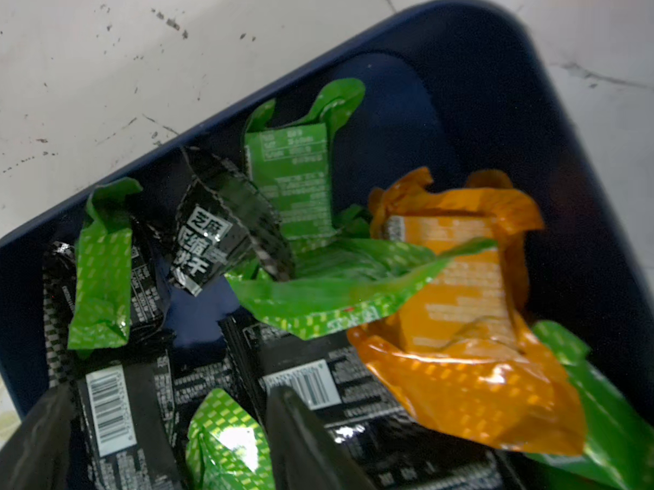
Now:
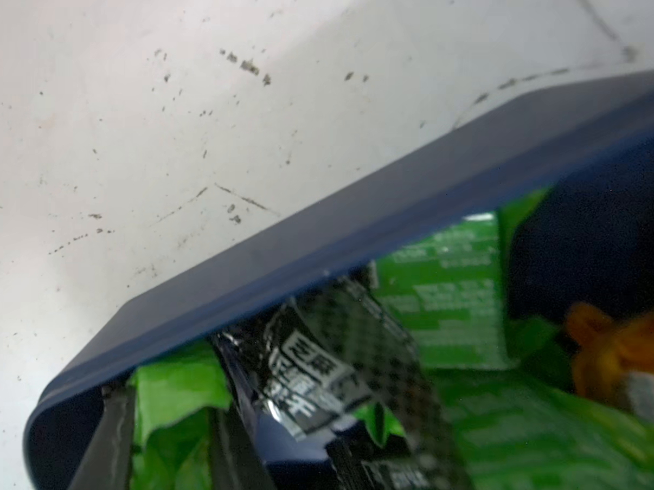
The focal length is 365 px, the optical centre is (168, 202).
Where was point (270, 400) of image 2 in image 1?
[178, 267]
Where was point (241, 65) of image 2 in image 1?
[166, 21]
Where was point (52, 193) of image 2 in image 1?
[4, 120]
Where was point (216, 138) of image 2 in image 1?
[145, 78]
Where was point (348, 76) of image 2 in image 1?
[242, 36]
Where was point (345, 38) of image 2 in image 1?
[241, 8]
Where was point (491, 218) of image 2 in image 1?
[323, 127]
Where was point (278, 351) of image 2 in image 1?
[184, 226]
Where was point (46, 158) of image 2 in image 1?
[1, 88]
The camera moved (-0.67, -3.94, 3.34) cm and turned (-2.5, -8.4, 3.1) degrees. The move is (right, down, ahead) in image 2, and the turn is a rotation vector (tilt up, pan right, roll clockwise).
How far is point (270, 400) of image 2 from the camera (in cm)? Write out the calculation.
In image 1: (178, 267)
Lens distortion: small, but non-square pixels can throw off triangulation
Estimated depth ≈ 11.4 cm
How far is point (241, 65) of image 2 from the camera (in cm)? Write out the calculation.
In image 1: (166, 21)
Lens distortion: small, but non-square pixels can throw off triangulation
Estimated depth ≈ 12.7 cm
